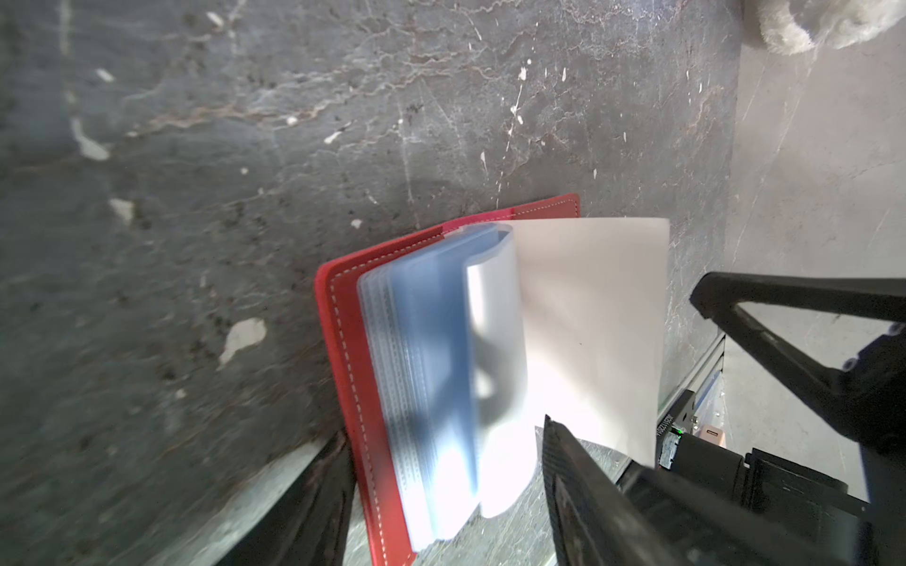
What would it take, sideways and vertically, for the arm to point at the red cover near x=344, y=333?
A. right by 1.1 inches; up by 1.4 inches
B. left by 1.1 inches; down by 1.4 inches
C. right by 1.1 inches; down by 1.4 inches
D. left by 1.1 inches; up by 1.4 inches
D
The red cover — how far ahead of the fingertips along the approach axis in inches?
0.3 inches.
